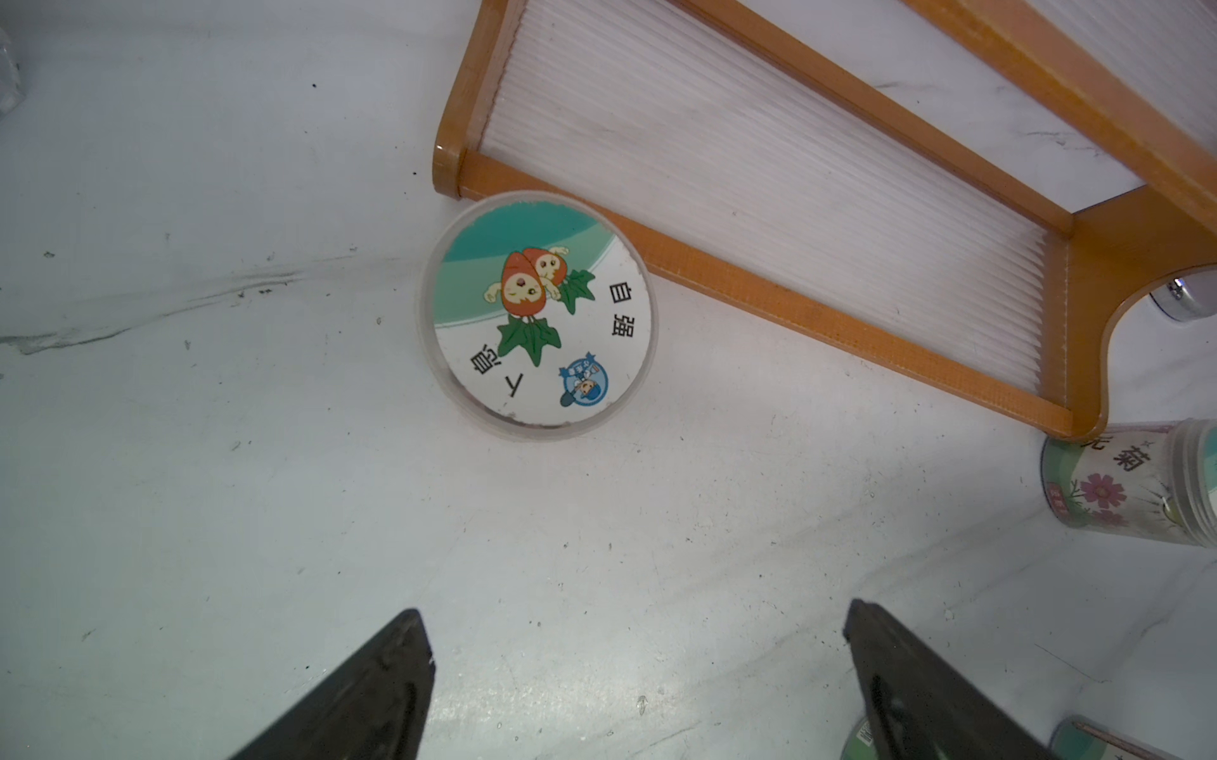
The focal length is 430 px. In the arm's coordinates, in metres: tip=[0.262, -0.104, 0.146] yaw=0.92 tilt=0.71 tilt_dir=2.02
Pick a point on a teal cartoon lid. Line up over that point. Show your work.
Teal cartoon lid: at (534, 304)
Going straight down, the gripper lands at: (536, 526)
Gap right in the image ≈ -0.016 m
Gap up in the image ≈ 0.082 m
Image right, in the arm's axes = (cos(yaw), sin(yaw)) = (cos(0.92), sin(0.92)) = (0.606, 0.796)
Image up, in the arm's axes = (-sin(yaw), cos(yaw)) = (-0.796, 0.606)
Move = gap right · image right + gap up · image up = -0.016 · (0.606, 0.796) + 0.082 · (-0.796, 0.606) = (-0.075, 0.037) m
Goal = tip + move = (0.262, -0.104) + (-0.075, 0.037) = (0.187, -0.067) m
Distance to move = √((-0.075)² + 0.037²) = 0.084 m
Lined up to begin with (within 0.02 m)? 0.084 ≥ 0.02, so no
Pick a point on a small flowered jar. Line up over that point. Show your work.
Small flowered jar: at (1130, 484)
Going straight down, the gripper lands at: (536, 526)
Gap right in the image ≈ 0.398 m
Gap up in the image ≈ 0.014 m
Image right, in the arm's axes = (cos(yaw), sin(yaw)) = (cos(0.92), sin(0.92)) = (0.606, 0.796)
Image up, in the arm's axes = (-sin(yaw), cos(yaw)) = (-0.796, 0.606)
Move = gap right · image right + gap up · image up = 0.398 · (0.606, 0.796) + 0.014 · (-0.796, 0.606) = (0.230, 0.325) m
Goal = tip + move = (0.262, -0.104) + (0.230, 0.325) = (0.492, 0.221) m
Distance to move = √(0.230² + 0.325²) = 0.398 m
Lined up to begin with (within 0.02 m)? 0.398 ≥ 0.02, so no
